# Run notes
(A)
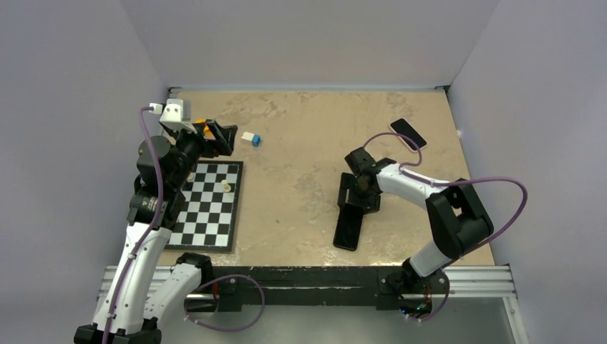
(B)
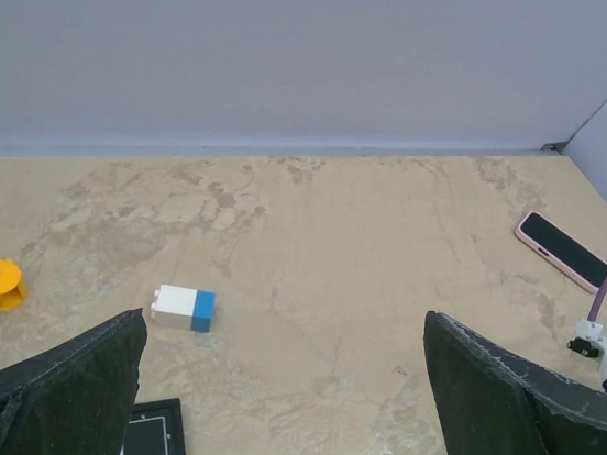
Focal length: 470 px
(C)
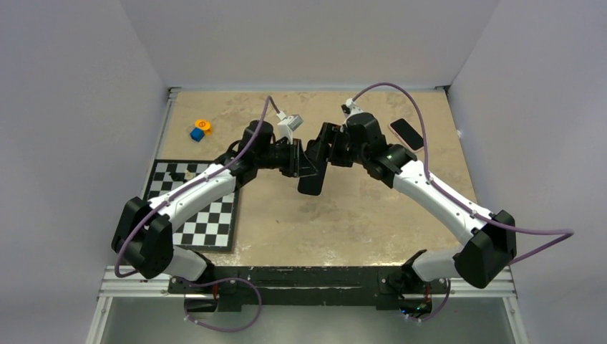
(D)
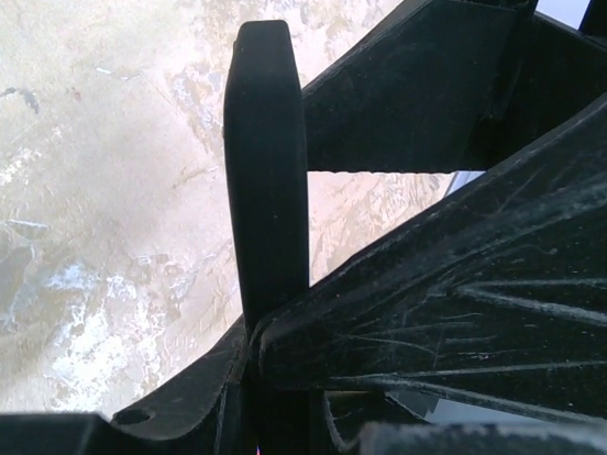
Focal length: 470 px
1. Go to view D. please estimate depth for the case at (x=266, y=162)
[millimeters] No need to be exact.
69
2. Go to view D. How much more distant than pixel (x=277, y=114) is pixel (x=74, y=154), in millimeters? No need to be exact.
229
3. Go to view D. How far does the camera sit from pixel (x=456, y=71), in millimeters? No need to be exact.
139
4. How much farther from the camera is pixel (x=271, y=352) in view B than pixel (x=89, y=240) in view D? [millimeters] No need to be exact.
215
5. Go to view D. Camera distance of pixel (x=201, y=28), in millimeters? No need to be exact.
379
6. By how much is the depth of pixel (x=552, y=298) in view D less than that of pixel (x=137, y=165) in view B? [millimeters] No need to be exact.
560
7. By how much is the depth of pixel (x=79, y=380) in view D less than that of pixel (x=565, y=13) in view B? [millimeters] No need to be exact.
412
